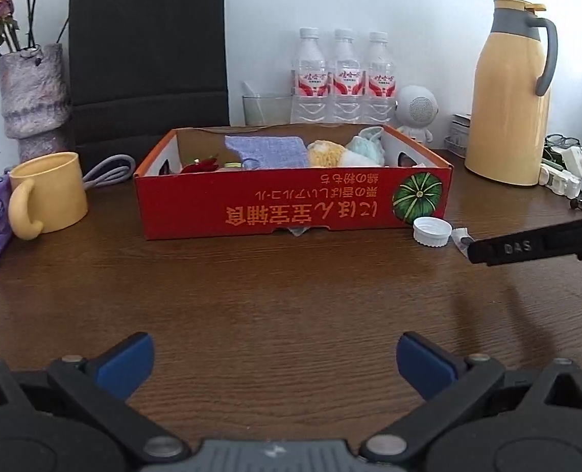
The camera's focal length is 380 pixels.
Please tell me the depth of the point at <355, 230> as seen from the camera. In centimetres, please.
40.2 centimetres, roughly.

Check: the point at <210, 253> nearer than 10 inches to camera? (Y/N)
N

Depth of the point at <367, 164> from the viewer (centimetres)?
46.8 centimetres.

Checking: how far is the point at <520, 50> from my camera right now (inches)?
The point at <520, 50> sits about 18.6 inches away.

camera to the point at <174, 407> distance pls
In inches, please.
I'd say 7.8 inches.

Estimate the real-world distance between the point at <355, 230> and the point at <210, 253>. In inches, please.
Around 6.0 inches, point to point.

